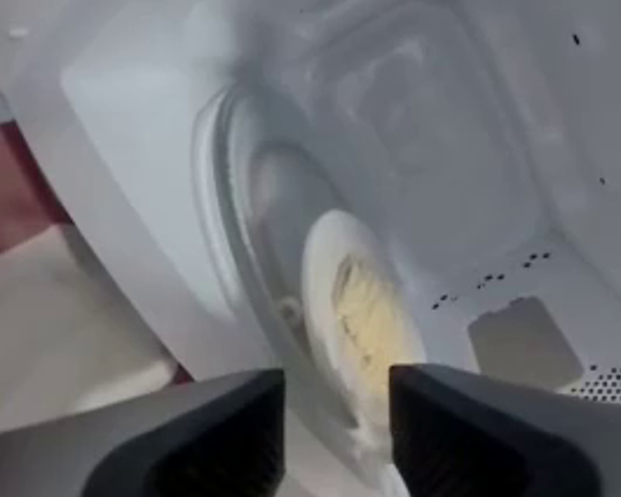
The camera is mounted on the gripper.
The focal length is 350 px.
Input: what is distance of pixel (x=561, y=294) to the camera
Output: Looking through the camera, pixel (x=561, y=294) is about 10.4 inches away.
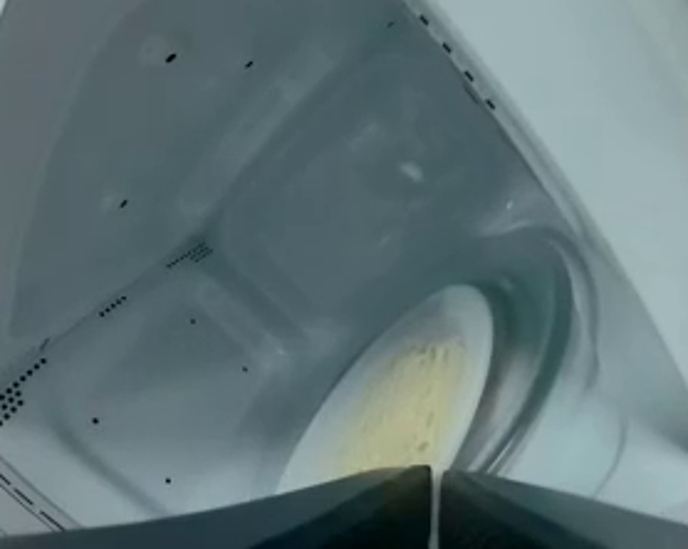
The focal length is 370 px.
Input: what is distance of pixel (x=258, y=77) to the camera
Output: Looking through the camera, pixel (x=258, y=77) is about 8.7 inches away.
